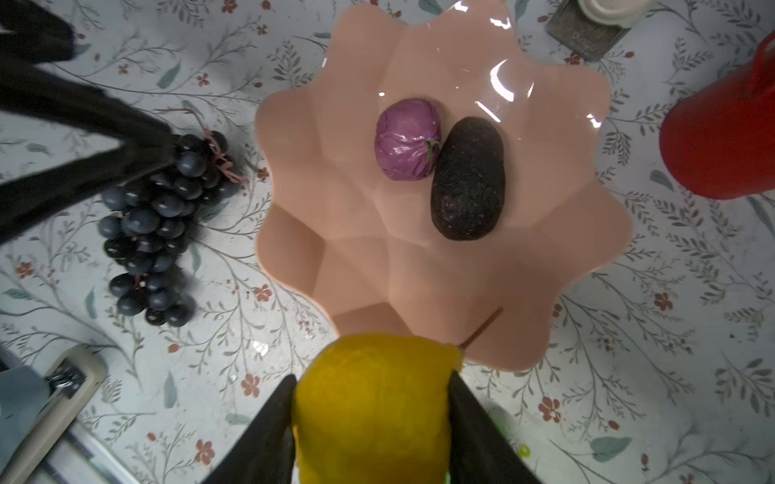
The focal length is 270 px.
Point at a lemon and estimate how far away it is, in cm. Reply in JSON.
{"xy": [368, 414], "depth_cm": 7.1}
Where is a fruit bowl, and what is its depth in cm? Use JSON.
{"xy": [419, 272], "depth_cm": 22.5}
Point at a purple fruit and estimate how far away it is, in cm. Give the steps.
Pixel: (408, 139)
Endpoints: (375, 139), (441, 139)
Apparent size = 441 - 375 = 66 px
Actual size: about 4.8 cm
Depth = focal length * actual size / apparent size = 270 * 4.8 / 66 = 19.6 cm
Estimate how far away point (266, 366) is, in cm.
23.7
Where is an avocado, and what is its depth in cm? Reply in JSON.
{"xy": [467, 180], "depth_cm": 18.6}
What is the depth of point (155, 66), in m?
0.277
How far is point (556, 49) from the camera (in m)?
0.256
